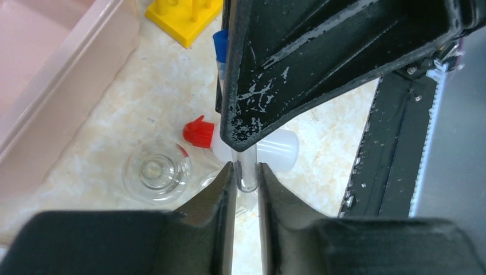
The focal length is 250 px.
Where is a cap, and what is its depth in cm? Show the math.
Location: (198, 130)
Opposite edges: (194, 145), (202, 115)
Span in the image = √((202 − 194)² + (145 − 115)²) = 31 px
Physical span ≈ 4.2 cm
Depth = focal length × physical span ÷ span in the image = 250 × 4.2 ÷ 31 = 33.9 cm
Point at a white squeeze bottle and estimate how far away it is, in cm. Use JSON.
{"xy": [277, 148], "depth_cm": 31.9}
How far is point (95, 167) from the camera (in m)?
0.31
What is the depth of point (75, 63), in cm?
20.4
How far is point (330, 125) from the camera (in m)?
0.40
